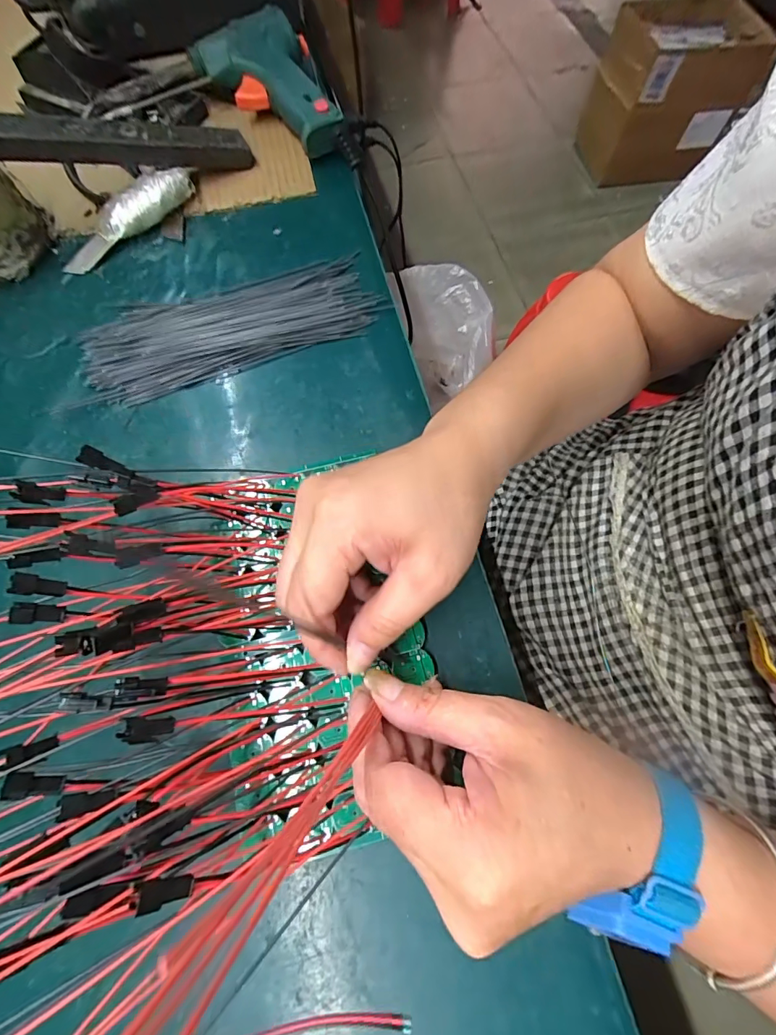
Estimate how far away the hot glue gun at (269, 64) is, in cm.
37.6
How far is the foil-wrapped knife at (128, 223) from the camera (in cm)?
34.6
